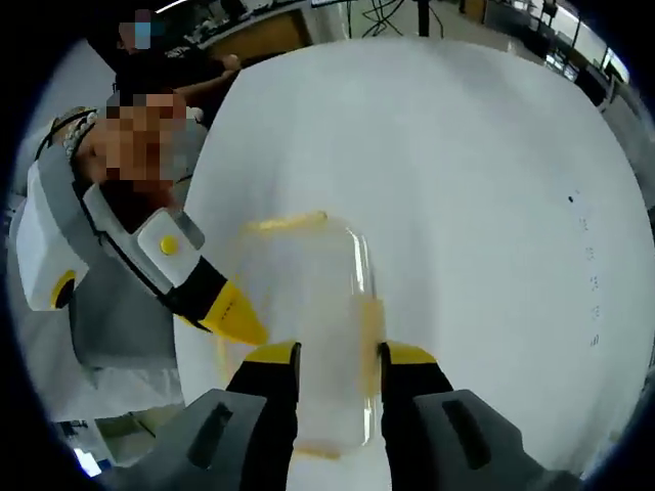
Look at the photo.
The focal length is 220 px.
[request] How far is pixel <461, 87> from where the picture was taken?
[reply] Around 24.3 cm.
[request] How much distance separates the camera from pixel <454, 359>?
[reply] Somewhere near 16.2 cm.
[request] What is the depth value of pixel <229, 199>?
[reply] It's about 26.1 cm away.
